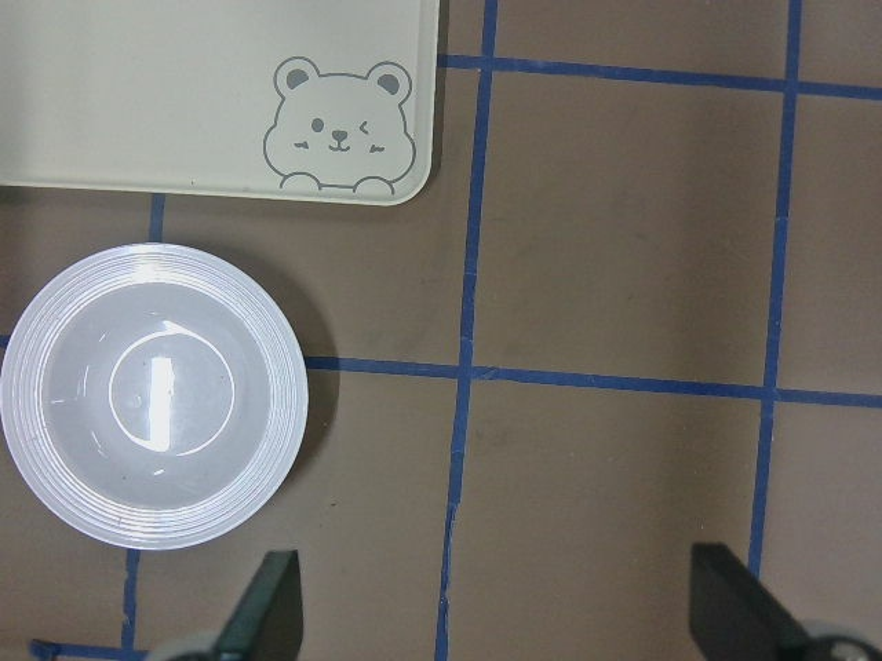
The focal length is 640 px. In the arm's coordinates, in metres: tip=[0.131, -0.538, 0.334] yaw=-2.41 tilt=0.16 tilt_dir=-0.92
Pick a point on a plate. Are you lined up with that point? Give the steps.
Plate: pixel (155, 395)
Going straight down, the gripper lands at: (457, 426)
Error right in the picture ≈ -0.230 m
Error up in the picture ≈ 0.031 m
Picture right, in the arm's axes = (cos(yaw), sin(yaw)) = (cos(-2.41), sin(-2.41)) = (-0.744, -0.668)
Picture up, in the arm's axes = (-sin(yaw), cos(yaw)) = (0.668, -0.744)
Move = error right × picture right + error up × picture up = -0.230 × (-0.744, -0.668) + 0.031 × (0.668, -0.744) = (0.192, 0.131) m
Goal = tip + move = (0.131, -0.538) + (0.192, 0.131) = (0.323, -0.407) m
Distance to move = √(0.192² + 0.131²) = 0.232 m
Lined up (within 0.02 m)? 0.232 ≥ 0.02, so no
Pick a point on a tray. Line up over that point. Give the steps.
Tray: pixel (290, 99)
Going straight down, the gripper lands at: (457, 426)
Error right in the picture ≈ -0.121 m
Error up in the picture ≈ 0.254 m
Picture right, in the arm's axes = (cos(yaw), sin(yaw)) = (cos(-2.41), sin(-2.41)) = (-0.744, -0.668)
Picture up, in the arm's axes = (-sin(yaw), cos(yaw)) = (0.668, -0.744)
Move = error right × picture right + error up × picture up = -0.121 × (-0.744, -0.668) + 0.254 × (0.668, -0.744) = (0.260, -0.108) m
Goal = tip + move = (0.131, -0.538) + (0.260, -0.108) = (0.391, -0.646) m
Distance to move = √(0.260² + (-0.108)²) = 0.282 m
Lined up before moving (within 0.02 m)? 0.282 ≥ 0.02, so no
